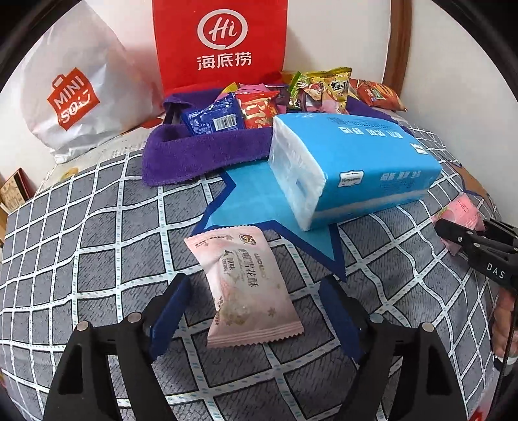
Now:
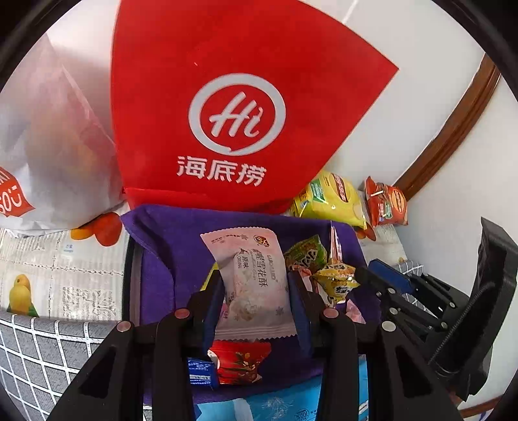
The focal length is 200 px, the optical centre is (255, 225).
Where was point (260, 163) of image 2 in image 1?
[245, 50]
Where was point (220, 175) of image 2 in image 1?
[224, 63]
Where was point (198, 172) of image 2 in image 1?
[210, 64]
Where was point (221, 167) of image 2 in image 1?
[223, 58]
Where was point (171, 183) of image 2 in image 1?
[195, 77]
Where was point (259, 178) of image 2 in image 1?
[249, 59]
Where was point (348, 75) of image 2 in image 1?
out of view
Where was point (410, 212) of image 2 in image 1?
[405, 103]
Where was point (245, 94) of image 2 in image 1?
[221, 17]
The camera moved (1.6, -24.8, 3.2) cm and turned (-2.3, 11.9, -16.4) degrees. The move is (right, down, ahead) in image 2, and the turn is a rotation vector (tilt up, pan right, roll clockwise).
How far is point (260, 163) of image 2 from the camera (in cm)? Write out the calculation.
In image 1: (245, 50)
Lens distortion: too large to triangulate
Estimated depth ≈ 20.2 cm
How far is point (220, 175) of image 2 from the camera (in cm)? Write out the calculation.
In image 1: (224, 63)
Lens distortion: too large to triangulate
Estimated depth ≈ 20.8 cm
